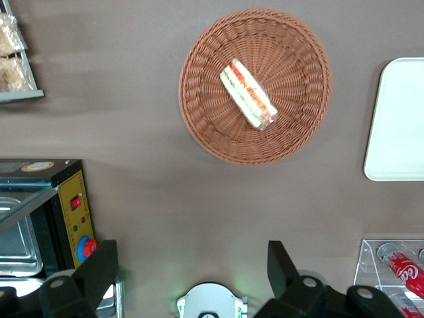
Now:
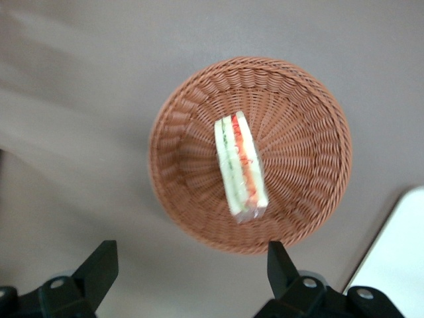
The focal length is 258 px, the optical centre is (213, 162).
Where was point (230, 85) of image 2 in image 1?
[220, 43]
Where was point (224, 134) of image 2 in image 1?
[229, 79]
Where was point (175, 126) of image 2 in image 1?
[193, 90]
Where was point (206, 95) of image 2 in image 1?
[206, 58]
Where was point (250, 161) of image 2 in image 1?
[255, 88]
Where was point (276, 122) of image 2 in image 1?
[263, 56]
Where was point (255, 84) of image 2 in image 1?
[237, 34]
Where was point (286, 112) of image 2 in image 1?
[268, 45]
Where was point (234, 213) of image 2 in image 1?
[256, 126]
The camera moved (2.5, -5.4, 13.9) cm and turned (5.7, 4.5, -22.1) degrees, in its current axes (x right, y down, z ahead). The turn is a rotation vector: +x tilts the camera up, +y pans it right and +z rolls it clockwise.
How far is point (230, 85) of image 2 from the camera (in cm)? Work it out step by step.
Same point in image 1: (220, 43)
Lens distortion: small
Without the rotation = (220, 43) rotated by (-5.7, -4.5, 22.1) degrees = (238, 80)
Disparity in x = 238 - 230 = 8 px, too small to triangulate
Depth ≈ 38.7 cm
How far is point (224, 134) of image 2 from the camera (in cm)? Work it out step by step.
Same point in image 1: (229, 79)
Lens distortion: small
Without the rotation = (229, 79) rotated by (-5.7, -4.5, 22.1) degrees = (233, 114)
Disparity in y = 114 - 134 = -20 px
Pixels from centre = 114 - 162 = -48 px
Depth = (focal length * move down - pixels from centre * move ahead) / disparity = (258 * (-5.4) - (-48) * 13.9) / (-20) = (-1393.2 - (-667.2)) / (-20) = -726 / (-20) = 36.3 cm
